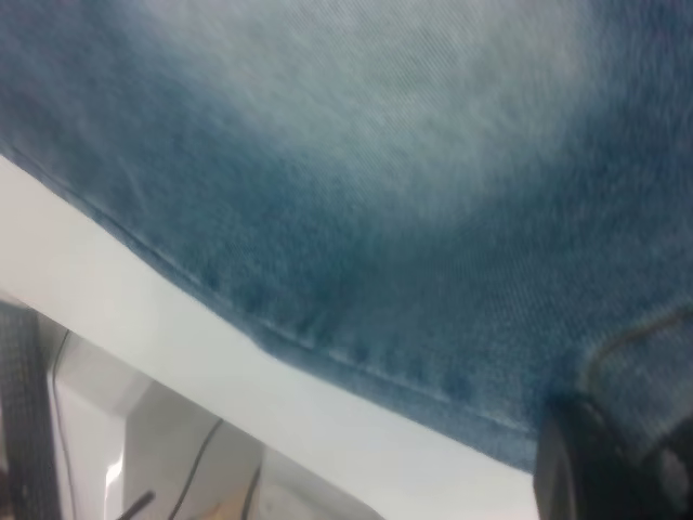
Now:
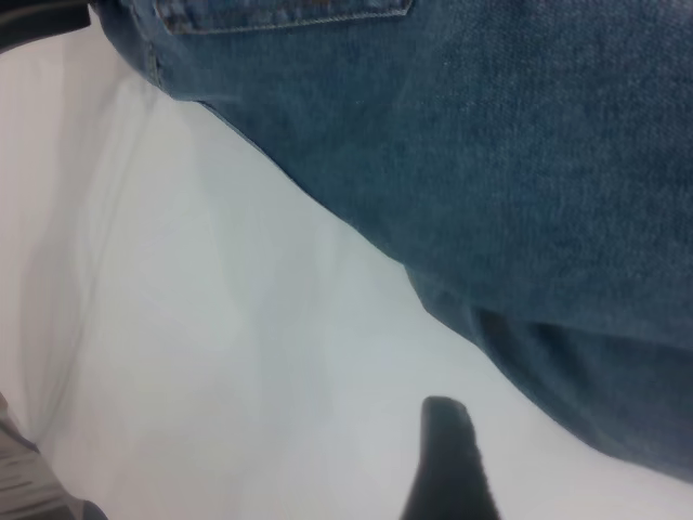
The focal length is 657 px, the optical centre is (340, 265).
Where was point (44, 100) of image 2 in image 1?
out of view
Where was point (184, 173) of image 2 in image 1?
out of view
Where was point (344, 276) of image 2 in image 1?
out of view
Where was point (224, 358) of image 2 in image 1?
out of view
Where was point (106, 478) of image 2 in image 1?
out of view
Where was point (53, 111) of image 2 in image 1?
out of view
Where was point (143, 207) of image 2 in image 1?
out of view
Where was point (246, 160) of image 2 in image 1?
out of view
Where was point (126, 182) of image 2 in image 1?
out of view
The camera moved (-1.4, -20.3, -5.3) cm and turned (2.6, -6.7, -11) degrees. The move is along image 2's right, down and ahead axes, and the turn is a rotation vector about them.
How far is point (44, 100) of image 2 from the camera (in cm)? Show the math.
Match in image 1: out of view, so can't triangulate
Depth by eye: about 51.2 cm
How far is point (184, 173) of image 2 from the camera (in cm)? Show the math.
Match in image 1: out of view, so can't triangulate
Depth by eye: about 39.0 cm
